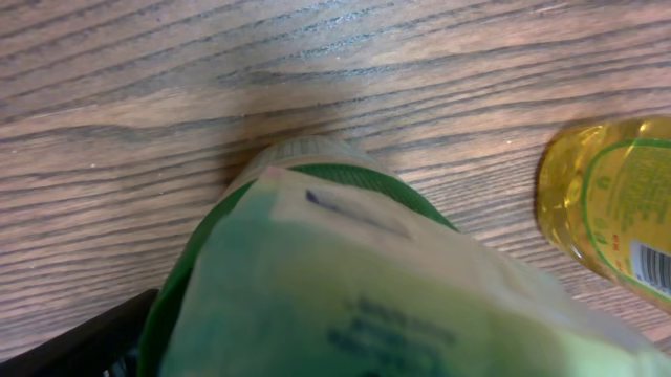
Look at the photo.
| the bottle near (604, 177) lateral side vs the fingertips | right |
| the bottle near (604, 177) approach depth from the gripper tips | 4 centimetres |
